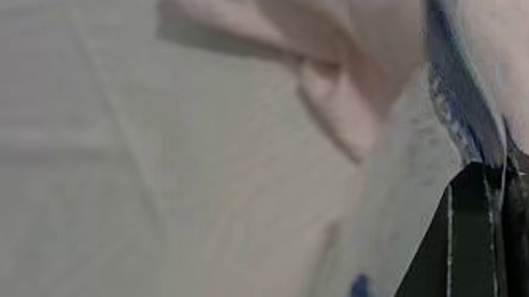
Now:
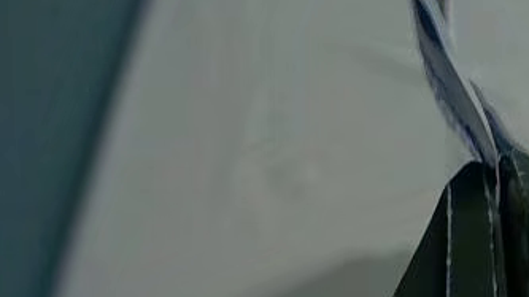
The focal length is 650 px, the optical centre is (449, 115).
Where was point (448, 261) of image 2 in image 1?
on the gripper
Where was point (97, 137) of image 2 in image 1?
out of view
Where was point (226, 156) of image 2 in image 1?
out of view
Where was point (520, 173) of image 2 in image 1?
on the gripper
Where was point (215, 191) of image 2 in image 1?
out of view
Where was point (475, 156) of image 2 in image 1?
on the gripper
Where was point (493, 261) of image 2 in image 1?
on the gripper
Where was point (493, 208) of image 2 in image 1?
on the gripper
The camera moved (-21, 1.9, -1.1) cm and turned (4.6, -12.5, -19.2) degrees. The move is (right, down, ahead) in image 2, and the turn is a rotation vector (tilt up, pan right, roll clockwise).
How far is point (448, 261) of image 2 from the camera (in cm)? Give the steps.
Same point in image 1: it moves with the camera, so can't triangulate
Depth ≈ 7.7 cm
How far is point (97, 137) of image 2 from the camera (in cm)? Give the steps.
Same point in image 1: out of view, so can't triangulate
Depth ≈ 64.5 cm
